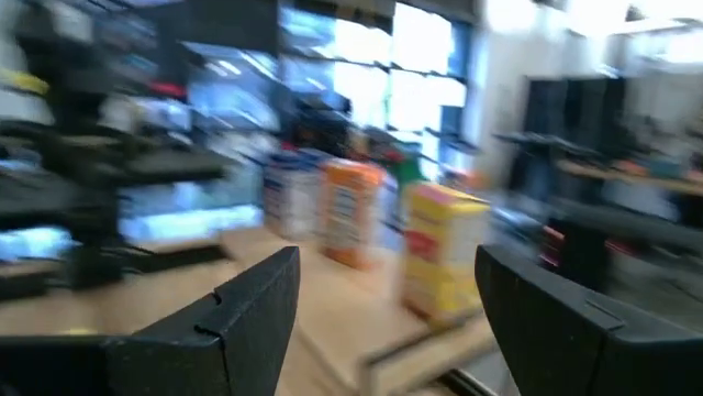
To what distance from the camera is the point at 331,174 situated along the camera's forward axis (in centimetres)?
45.7

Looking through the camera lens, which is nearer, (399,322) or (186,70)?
(399,322)

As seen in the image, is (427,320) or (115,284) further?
(115,284)

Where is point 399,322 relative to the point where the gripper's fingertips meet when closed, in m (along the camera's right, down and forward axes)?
(0.029, 0.101, 0.233)

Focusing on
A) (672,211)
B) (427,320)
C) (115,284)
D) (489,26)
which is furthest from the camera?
(489,26)

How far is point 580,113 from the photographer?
10.594 feet

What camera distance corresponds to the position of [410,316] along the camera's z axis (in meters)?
0.35

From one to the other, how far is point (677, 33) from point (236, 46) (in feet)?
11.62

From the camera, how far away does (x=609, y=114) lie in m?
3.08

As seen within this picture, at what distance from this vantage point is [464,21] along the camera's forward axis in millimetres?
3691

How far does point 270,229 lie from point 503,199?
344.1 cm

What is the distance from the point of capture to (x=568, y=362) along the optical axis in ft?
0.21

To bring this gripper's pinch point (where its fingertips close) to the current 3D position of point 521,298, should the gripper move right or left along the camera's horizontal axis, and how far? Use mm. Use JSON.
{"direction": "right", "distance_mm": 26}

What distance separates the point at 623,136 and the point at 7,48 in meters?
3.80

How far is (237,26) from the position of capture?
276.1 centimetres

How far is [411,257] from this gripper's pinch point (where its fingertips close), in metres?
0.25

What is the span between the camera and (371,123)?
139.90 inches

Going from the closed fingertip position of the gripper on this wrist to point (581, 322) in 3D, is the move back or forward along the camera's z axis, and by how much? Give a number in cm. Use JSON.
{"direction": "back", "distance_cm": 4.8}

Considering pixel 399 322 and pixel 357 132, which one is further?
pixel 357 132

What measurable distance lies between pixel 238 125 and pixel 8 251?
2.27m

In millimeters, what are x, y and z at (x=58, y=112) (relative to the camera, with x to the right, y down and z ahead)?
(-369, -105, 433)

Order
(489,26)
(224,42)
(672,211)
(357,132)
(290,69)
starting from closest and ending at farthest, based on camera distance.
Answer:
(672,211) → (224,42) → (290,69) → (357,132) → (489,26)

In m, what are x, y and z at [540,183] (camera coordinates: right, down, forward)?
(1.776, -0.148, 3.456)

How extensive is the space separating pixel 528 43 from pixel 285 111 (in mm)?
2577

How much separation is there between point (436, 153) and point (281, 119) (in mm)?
1743

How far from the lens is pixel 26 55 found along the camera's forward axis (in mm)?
412

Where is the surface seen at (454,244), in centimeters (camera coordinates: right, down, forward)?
(8.0, 3.9, 29.9)
